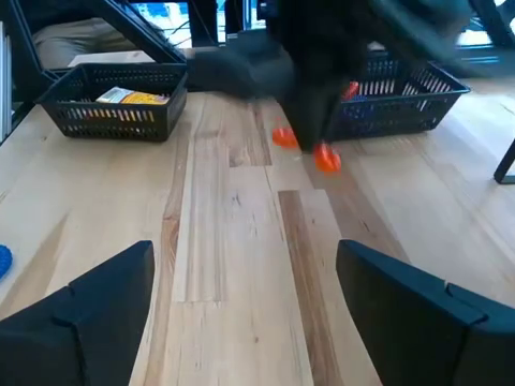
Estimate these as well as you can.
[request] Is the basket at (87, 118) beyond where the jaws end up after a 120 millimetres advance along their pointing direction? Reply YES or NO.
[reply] YES
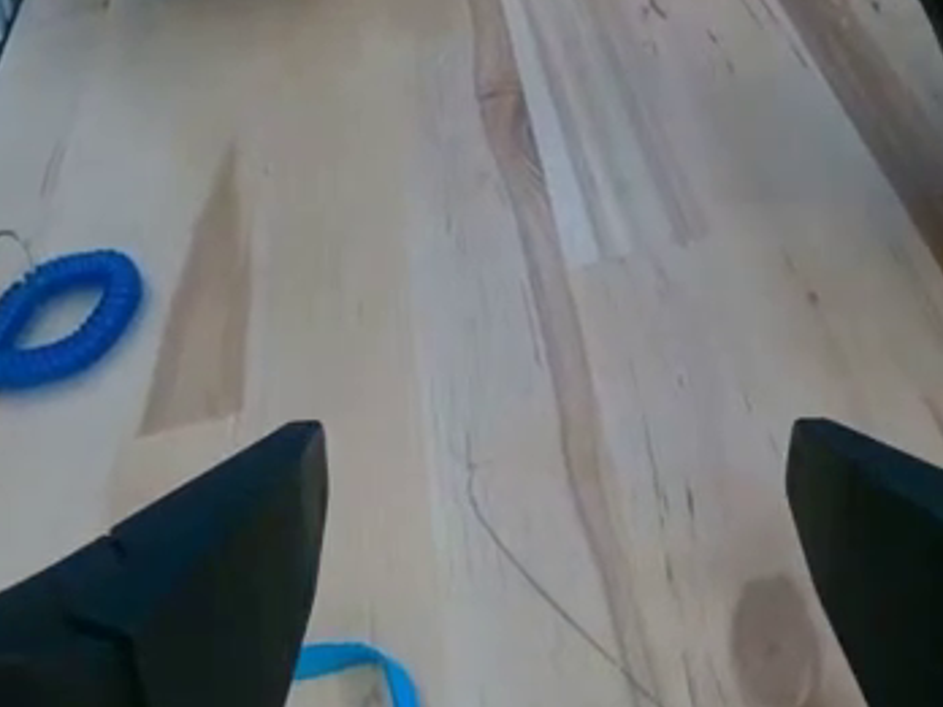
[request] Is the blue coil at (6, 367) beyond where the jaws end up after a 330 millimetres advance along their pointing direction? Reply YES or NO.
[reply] NO
